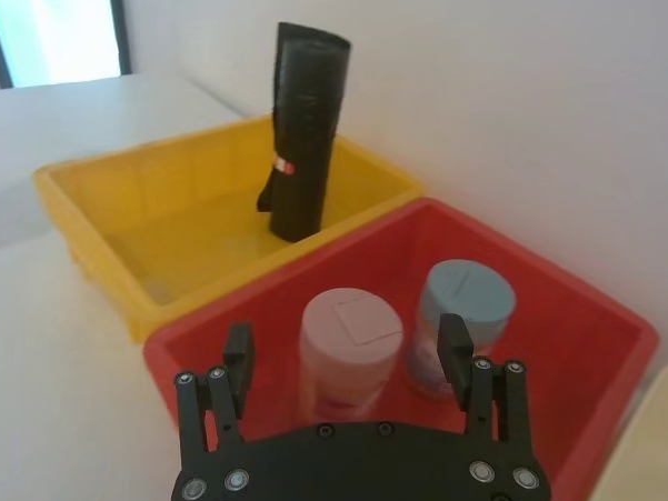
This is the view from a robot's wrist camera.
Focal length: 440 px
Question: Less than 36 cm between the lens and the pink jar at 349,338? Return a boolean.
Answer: true

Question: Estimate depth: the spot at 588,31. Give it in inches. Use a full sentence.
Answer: In this image, the depth of the spot at 588,31 is roughly 10.2 in.

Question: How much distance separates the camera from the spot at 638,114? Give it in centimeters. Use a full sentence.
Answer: From the viewpoint of this photo, the spot at 638,114 is 25.6 cm away.

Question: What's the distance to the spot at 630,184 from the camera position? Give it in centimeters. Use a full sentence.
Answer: Seen from the camera, the spot at 630,184 lies at a depth of 27.2 cm.

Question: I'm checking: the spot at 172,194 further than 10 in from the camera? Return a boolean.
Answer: true

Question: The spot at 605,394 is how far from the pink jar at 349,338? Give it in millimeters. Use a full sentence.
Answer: The distance of the pink jar at 349,338 from the spot at 605,394 is about 132 mm.

